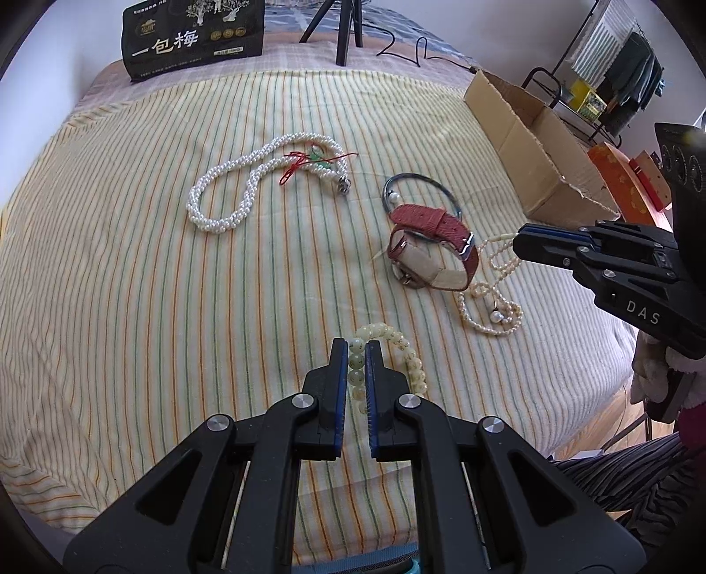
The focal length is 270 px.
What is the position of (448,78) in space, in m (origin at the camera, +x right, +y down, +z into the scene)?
(0.180, -0.381, 0.391)

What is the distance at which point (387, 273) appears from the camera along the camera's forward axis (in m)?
0.181

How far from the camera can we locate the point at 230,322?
14.5cm

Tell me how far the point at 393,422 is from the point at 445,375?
0.323 feet

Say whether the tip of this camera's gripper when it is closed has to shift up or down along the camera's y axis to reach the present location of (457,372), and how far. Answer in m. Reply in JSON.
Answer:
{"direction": "down", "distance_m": 0.026}

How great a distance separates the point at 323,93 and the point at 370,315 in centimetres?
26.1

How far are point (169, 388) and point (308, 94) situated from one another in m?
0.311

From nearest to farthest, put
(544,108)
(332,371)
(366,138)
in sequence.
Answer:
(332,371) → (366,138) → (544,108)

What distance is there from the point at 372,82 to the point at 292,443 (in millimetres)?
396

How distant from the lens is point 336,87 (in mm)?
275

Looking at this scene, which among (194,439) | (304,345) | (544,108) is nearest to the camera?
(194,439)

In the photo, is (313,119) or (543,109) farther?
(543,109)

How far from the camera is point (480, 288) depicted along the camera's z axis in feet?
0.631

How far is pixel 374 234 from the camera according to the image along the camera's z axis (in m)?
0.190

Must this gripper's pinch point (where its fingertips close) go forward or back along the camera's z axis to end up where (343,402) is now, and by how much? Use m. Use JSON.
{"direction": "back", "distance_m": 0.049}

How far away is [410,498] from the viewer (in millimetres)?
118

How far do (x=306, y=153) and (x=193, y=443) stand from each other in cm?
21.8

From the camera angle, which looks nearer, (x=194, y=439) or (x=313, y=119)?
(x=194, y=439)

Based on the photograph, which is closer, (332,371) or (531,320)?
(332,371)

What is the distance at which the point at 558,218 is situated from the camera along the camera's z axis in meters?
0.237

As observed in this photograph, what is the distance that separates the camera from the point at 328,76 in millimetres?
289

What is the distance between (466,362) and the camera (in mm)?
165

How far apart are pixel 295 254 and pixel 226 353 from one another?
75mm

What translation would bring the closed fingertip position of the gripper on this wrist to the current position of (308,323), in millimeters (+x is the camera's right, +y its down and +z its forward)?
(-26, -9, 25)

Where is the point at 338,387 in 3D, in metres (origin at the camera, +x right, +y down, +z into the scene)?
(-0.005, 0.036, 0.086)

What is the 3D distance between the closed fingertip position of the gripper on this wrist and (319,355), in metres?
0.029

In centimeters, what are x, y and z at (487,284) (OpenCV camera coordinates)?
(10.4, 0.4, 19.4)
